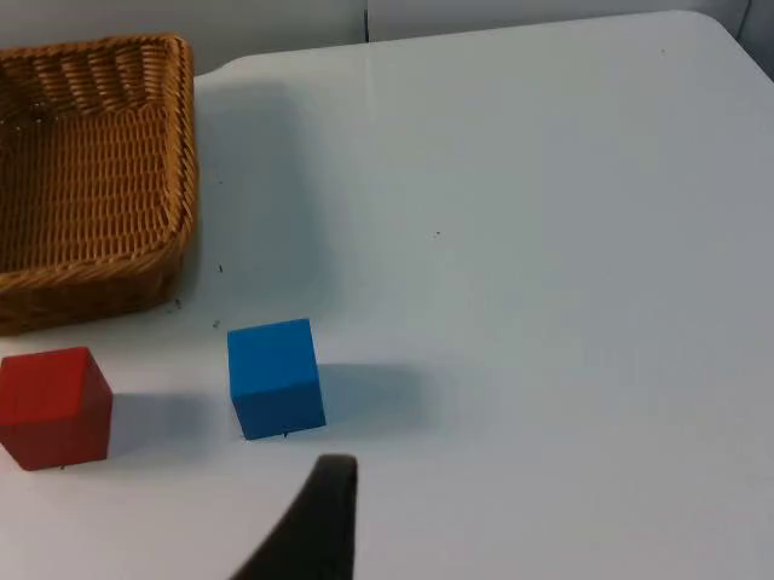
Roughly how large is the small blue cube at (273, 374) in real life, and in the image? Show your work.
Actual size ≈ 6.9 cm
Opposite edges: (265, 324), (283, 435)
Size in pixels = √((283 - 265)² + (435 - 324)²) = 112 px
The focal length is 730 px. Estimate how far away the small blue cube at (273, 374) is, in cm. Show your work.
Depth = focal length × actual size / size in pixels = 730 × 6.9 / 112 = 45.0 cm
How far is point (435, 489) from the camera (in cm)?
42.6
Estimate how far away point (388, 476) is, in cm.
43.3
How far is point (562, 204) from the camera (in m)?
0.580
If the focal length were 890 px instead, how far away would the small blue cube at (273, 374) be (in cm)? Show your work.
Depth = focal length × actual size / size in pixels = 890 × 6.9 / 112 = 54.8 cm
